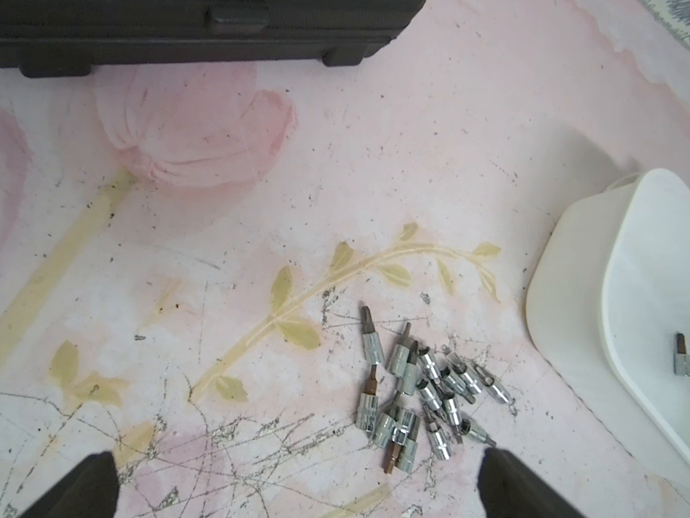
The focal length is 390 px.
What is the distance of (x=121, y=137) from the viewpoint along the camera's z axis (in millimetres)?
188

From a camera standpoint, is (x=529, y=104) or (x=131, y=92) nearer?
(x=131, y=92)

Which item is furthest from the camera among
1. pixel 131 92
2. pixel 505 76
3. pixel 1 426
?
pixel 505 76

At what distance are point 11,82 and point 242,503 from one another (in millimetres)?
229

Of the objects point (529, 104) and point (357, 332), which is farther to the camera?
point (529, 104)

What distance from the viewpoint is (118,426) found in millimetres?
176

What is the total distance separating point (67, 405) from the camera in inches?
6.53

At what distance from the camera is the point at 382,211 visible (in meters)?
0.27

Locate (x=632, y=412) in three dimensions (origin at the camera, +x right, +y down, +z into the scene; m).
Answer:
(0.195, 0.099, 0.294)

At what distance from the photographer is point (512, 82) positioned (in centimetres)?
34.8

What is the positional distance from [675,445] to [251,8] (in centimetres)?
36.5

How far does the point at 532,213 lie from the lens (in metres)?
0.34

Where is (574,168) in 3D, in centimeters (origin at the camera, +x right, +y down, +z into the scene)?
(20.5, -7.7, 37.9)

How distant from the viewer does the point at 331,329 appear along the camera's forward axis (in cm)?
23.9

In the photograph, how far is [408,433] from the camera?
0.825ft

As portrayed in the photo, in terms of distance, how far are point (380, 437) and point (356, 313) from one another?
0.07 metres

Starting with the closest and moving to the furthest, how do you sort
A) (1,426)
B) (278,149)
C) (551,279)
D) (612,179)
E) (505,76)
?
(1,426) < (278,149) < (551,279) < (505,76) < (612,179)

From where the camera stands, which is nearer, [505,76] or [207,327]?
[207,327]

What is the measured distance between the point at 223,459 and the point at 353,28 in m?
0.23

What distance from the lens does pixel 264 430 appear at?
21.2cm

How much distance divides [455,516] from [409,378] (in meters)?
0.10

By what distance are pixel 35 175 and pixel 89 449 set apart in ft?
0.41

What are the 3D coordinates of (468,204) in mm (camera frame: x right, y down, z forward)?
(92, -39, 308)
